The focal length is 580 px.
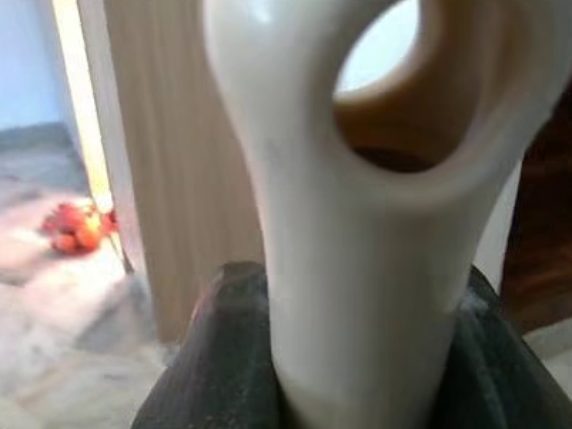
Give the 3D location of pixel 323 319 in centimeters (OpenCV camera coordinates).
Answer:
(0.4, 1.1, 6.0)

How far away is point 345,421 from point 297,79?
38 millimetres

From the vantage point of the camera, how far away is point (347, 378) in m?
0.062

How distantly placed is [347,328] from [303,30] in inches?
1.17

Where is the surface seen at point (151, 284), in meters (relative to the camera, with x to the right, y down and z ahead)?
(-0.293, 0.154, 1.279)

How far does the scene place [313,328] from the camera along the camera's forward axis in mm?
61

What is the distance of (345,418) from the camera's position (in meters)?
0.064

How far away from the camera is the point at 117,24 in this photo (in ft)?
3.465

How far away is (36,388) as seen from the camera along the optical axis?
1.223 meters

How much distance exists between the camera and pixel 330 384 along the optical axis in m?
0.063

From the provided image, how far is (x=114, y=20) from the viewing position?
3.448 ft

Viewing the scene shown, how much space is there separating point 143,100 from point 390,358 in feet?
3.684

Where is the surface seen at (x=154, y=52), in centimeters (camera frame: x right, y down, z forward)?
(-24.0, -29.8, 109.7)

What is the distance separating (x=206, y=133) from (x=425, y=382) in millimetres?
1162

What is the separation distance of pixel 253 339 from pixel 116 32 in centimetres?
108.6

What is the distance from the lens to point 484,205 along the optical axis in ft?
0.205

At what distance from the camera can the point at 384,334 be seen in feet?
0.196

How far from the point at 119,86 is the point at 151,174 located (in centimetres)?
18.5
